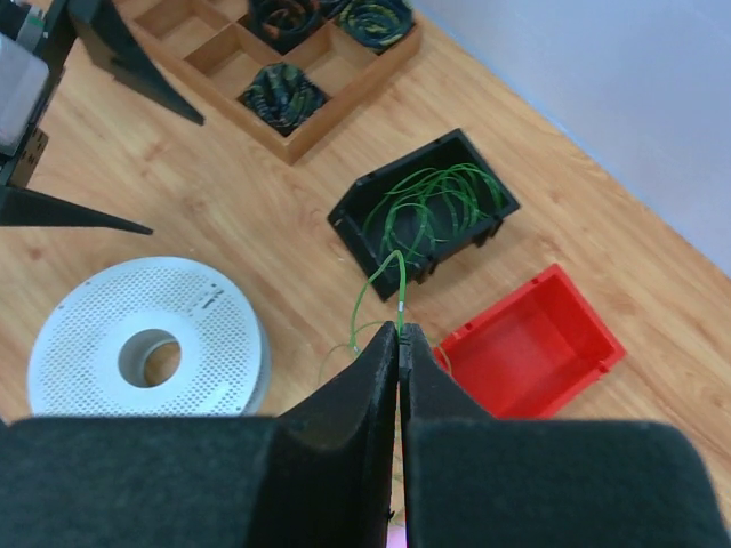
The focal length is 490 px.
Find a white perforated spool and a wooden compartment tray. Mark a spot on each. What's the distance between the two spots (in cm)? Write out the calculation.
White perforated spool: pixel (159, 299), depth ≈ 46.8 cm
Wooden compartment tray: pixel (193, 34), depth ≈ 65.0 cm
Gap across the image ≈ 34.7 cm
Depth gap = 65.0 - 46.8 = 18.2 cm
Total distance = √(gap across the image² + depth gap²) = √(34.7² + 18.2²) = 39.2 cm
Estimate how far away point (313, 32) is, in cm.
62.0
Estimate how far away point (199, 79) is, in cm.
58.5
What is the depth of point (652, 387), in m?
0.579
